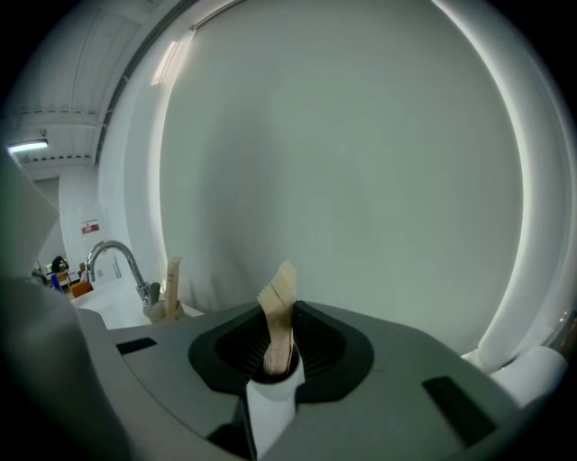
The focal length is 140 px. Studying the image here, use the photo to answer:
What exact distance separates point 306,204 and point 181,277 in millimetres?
616

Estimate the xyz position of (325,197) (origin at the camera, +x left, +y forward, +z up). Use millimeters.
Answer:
(-77, 270, 70)

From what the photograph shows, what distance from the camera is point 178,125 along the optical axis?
36.1 cm

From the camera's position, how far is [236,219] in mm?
346

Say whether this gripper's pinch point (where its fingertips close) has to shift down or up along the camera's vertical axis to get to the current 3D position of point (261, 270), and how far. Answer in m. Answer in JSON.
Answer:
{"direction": "down", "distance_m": 0.051}

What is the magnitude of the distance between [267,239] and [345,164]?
24.1 centimetres

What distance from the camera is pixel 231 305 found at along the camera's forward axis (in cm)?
42.1

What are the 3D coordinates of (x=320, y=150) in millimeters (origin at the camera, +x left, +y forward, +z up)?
(-68, 253, 167)

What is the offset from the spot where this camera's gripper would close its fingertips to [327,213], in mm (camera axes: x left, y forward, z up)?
(-90, 168, 90)

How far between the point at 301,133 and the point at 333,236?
0.765 feet

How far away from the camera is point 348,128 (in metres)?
0.225

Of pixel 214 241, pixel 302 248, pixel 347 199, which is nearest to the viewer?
pixel 347 199

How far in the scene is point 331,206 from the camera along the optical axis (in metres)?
0.269

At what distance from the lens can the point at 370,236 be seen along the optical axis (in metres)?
0.255

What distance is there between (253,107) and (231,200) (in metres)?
0.254

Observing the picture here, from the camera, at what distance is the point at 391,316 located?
0.265 m

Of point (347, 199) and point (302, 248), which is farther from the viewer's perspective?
point (302, 248)

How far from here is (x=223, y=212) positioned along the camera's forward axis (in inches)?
14.03

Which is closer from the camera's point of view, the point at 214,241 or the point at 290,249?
the point at 290,249

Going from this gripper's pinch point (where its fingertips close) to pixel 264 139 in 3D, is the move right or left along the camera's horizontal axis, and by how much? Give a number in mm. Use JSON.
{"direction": "left", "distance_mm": 47}

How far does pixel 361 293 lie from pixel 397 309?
0.116 m

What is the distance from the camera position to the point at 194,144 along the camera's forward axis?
1.149 feet

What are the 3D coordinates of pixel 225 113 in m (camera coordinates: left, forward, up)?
(0.177, 0.297, 0.338)

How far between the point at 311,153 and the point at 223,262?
384 mm

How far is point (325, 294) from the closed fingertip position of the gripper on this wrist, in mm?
248

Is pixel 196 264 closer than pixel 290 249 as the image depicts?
No

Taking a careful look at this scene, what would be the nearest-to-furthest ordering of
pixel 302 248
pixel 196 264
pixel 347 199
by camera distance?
pixel 347 199 → pixel 302 248 → pixel 196 264
